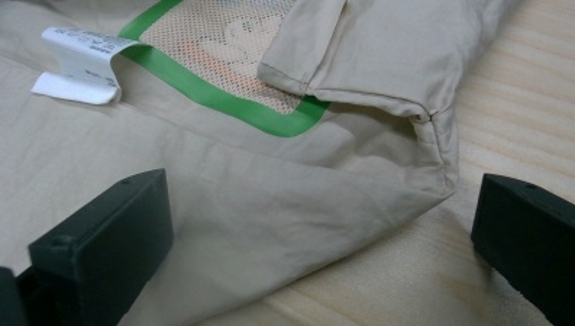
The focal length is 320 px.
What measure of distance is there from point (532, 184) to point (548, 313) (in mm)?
28

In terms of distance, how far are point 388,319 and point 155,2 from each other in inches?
6.17

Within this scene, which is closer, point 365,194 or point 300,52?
point 365,194

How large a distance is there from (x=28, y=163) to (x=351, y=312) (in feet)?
0.37

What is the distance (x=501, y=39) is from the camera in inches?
5.28

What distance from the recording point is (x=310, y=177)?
9.5 cm

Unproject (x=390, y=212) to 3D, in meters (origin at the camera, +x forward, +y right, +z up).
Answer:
(0.093, 0.031, -0.015)

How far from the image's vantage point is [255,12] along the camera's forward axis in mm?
140

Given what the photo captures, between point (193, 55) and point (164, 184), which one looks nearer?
point (164, 184)

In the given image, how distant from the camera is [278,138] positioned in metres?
0.11

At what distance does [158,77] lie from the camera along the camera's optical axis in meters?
0.12

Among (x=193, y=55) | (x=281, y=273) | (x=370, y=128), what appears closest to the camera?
(x=281, y=273)

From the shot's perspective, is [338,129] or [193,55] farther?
[193,55]

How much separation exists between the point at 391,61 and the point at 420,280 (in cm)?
6.8

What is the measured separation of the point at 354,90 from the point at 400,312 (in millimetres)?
67

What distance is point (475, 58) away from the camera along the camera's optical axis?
10.6 centimetres

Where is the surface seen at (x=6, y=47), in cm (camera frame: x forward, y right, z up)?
(12.8, -11.3, 4.7)

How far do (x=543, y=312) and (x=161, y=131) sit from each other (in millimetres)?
115

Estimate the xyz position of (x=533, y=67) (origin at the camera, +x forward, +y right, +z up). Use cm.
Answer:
(12.8, 10.3, 4.0)

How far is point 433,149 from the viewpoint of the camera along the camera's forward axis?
99 millimetres

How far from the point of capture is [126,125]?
0.361 feet

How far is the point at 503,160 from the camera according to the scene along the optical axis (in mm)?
109

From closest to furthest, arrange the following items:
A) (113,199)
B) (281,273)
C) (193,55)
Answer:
(113,199), (281,273), (193,55)
